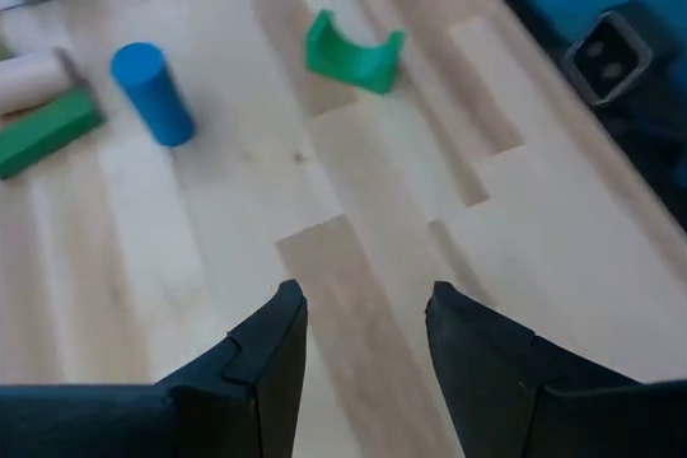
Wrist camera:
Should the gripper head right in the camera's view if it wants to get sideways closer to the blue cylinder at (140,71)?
No.
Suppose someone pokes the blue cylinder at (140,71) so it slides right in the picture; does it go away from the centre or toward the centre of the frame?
Toward the centre.
